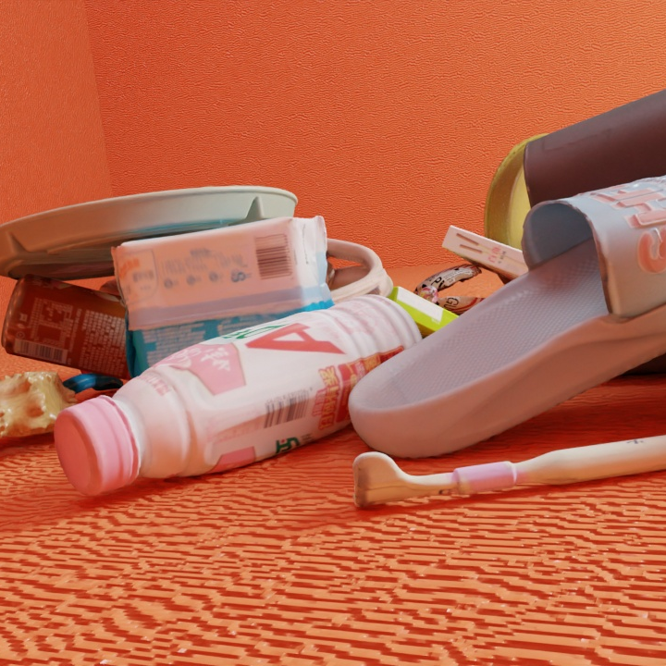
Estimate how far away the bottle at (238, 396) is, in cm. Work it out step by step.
Opposite edges: (57, 458), (421, 338)
Actual span ≈ 19.3 cm
Span in pixels = √((421 - 57)² + (458 - 338)²) = 383 px
Focal length ≈ 850 px
Distance = focal length · actual span / span in pixels = 850 · 19.3 / 383 = 42.8 cm
